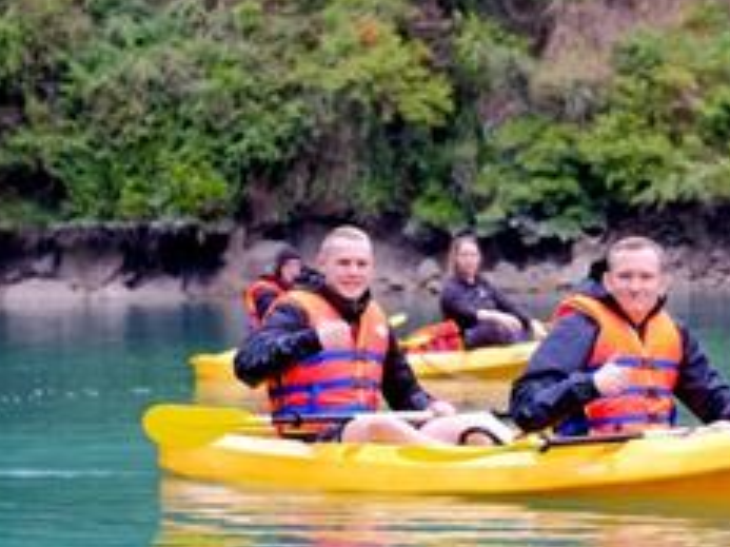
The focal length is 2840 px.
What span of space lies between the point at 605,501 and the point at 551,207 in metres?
29.2

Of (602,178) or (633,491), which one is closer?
(633,491)

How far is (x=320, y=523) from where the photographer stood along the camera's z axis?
1463cm

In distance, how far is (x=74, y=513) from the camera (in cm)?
1568

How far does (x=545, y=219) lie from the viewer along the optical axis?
4388 centimetres

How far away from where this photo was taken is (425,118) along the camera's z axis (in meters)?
44.3

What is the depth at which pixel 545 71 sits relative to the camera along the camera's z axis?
4462cm

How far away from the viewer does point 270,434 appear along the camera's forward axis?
16524mm

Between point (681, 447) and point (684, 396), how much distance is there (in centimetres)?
46

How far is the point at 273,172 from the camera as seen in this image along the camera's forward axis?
147 feet

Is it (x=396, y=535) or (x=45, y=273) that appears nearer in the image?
(x=396, y=535)

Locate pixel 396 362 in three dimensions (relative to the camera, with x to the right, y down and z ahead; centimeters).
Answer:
(18, 49, 1592)

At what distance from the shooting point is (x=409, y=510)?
15.0 m

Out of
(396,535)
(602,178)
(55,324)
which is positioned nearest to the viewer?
(396,535)

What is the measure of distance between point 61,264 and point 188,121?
2989mm

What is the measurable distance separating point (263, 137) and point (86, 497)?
2811 centimetres

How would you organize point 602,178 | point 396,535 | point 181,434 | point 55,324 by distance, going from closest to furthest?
point 396,535 < point 181,434 < point 55,324 < point 602,178

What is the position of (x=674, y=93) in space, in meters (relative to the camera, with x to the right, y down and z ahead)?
(4.80, -2.79, 43.84)

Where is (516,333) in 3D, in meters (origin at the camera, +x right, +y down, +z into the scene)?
(1.27, 0.50, 23.82)

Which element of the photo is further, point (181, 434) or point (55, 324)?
point (55, 324)

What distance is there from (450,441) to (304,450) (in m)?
0.85

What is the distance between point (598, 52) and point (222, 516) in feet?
101

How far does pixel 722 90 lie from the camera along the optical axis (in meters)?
43.6
